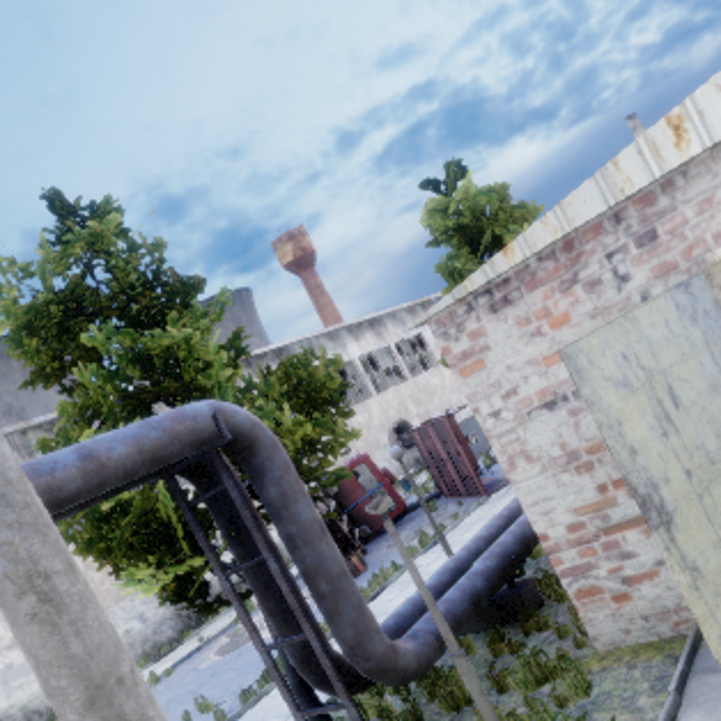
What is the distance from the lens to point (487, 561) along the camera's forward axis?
11.7 meters

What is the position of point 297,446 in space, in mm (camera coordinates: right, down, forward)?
(-937, 1372, 11265)

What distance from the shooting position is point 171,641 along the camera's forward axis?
2793cm

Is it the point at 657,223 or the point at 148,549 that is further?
the point at 148,549

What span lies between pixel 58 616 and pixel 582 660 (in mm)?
7316

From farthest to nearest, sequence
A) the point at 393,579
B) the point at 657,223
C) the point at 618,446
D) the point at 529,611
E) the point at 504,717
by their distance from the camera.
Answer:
the point at 393,579 > the point at 529,611 > the point at 504,717 > the point at 657,223 > the point at 618,446

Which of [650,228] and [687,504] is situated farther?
[650,228]

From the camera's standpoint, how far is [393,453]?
15367mm

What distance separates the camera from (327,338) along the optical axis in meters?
42.8

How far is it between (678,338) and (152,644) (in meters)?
25.8

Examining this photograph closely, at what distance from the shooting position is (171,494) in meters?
10.3

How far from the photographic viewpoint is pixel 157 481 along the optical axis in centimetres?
971

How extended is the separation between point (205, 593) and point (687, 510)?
6.97 meters

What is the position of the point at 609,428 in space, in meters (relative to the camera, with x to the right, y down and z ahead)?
(2.10, 0.59, 6.02)

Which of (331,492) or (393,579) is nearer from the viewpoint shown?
(393,579)

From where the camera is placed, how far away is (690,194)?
7.68m

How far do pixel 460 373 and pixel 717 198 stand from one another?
363 centimetres

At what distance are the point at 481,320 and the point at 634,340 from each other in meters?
2.98

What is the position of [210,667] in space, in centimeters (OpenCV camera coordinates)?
(-438, 908, 2100)

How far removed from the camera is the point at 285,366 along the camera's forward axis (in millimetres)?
12124

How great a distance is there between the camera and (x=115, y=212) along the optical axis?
37.5ft

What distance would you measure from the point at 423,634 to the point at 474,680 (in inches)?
72.1

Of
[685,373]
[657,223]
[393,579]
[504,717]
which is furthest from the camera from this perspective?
[393,579]
